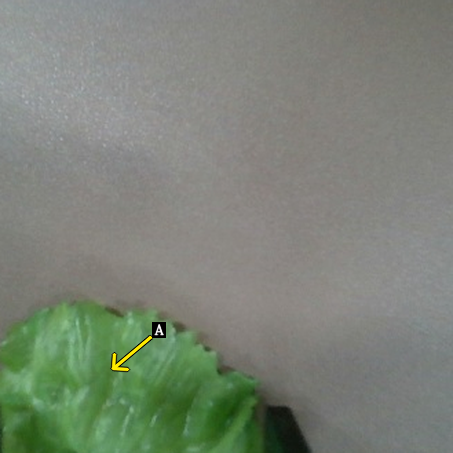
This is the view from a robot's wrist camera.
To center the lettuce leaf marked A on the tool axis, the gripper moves 0.2 inches to the left and 0.8 inches up.
